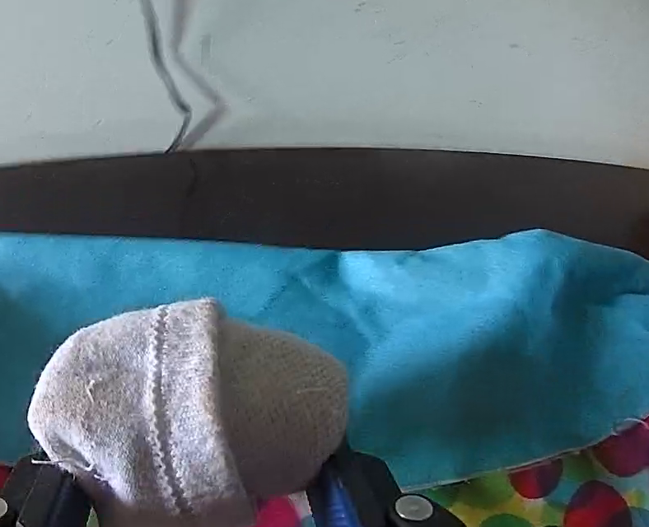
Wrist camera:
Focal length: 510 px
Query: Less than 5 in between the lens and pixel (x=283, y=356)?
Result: Yes
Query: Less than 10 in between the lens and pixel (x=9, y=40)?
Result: Yes
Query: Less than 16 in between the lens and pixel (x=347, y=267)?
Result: Yes
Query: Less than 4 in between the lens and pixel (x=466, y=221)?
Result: No
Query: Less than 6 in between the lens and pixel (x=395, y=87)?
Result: No
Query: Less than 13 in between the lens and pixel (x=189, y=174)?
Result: Yes
